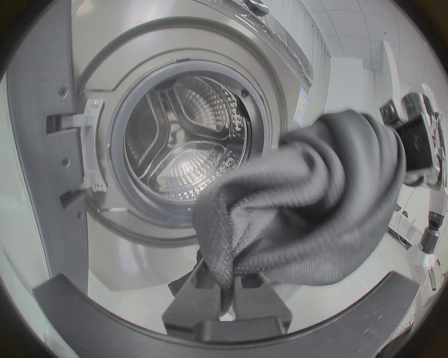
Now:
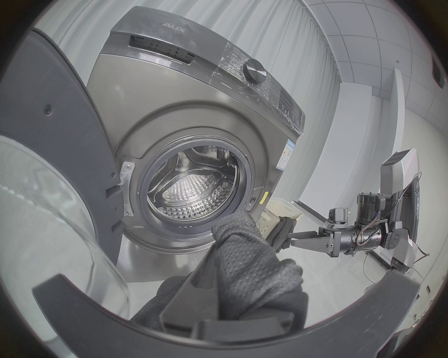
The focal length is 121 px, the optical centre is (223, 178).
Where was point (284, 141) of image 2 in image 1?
[297, 87]
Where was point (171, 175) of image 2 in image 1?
[164, 152]
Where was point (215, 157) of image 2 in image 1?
[214, 128]
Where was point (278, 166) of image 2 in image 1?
[295, 118]
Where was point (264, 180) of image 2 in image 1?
[280, 137]
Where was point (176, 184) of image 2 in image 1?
[173, 164]
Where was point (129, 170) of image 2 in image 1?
[95, 110]
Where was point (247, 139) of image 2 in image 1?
[258, 74]
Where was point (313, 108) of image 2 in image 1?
hidden
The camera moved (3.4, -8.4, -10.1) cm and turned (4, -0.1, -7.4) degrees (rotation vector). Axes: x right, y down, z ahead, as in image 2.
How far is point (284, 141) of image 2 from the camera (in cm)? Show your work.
Same point in image 1: (297, 87)
Lens distortion: too large to triangulate
Depth ~ 37.2 cm
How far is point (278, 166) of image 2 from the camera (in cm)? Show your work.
Same point in image 1: (295, 118)
Lens distortion: too large to triangulate
Depth ~ 41.5 cm
